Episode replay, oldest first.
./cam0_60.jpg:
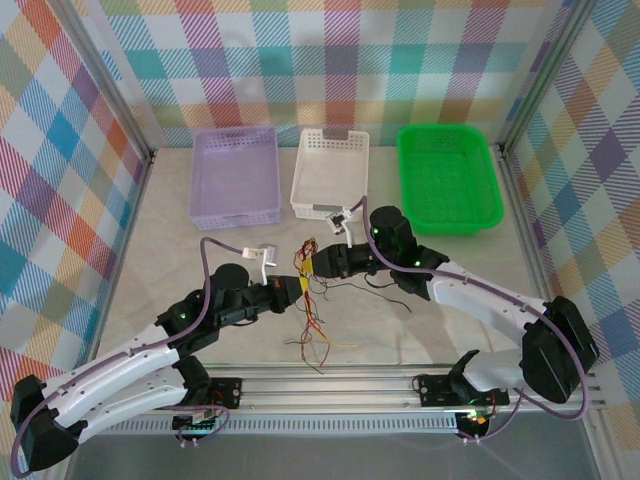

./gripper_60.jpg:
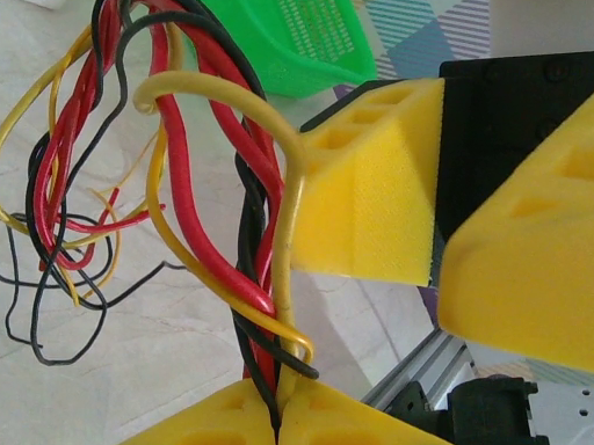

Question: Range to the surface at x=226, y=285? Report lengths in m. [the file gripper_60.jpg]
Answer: 0.075 m.

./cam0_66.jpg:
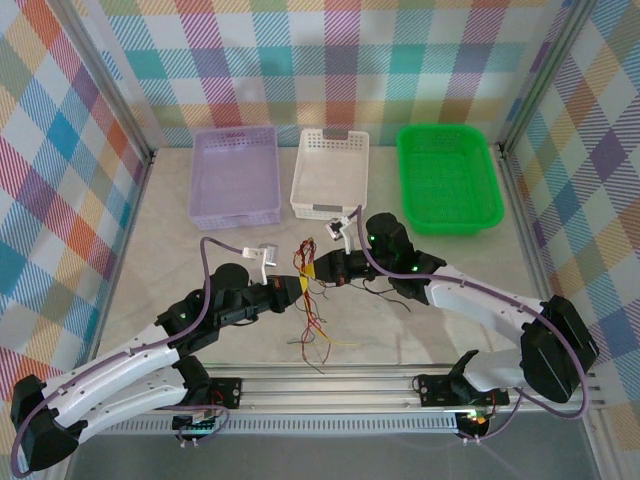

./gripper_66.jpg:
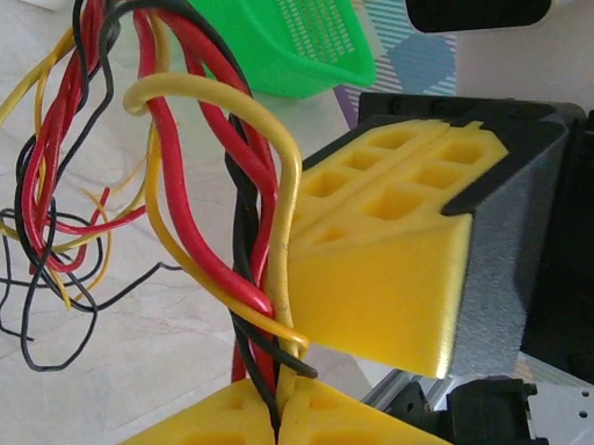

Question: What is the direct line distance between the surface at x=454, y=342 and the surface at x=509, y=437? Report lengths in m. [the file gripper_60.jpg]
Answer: 0.341 m.

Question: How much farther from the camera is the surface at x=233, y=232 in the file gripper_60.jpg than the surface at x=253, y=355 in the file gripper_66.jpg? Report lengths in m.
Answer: 0.335 m.

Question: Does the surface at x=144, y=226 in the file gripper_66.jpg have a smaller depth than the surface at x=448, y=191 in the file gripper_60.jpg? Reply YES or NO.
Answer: NO.

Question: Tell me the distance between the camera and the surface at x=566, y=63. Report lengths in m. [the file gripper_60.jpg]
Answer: 0.117 m.

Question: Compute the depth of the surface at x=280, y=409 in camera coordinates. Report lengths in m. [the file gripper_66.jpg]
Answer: 0.076 m.

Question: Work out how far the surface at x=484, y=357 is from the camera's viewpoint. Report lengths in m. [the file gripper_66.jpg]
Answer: 0.100 m.

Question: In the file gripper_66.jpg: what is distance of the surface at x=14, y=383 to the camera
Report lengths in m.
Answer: 0.233 m.

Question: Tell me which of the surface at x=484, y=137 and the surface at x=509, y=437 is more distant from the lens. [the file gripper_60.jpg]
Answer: The surface at x=509, y=437.

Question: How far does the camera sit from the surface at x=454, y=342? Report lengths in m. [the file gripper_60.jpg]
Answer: 0.707 m.

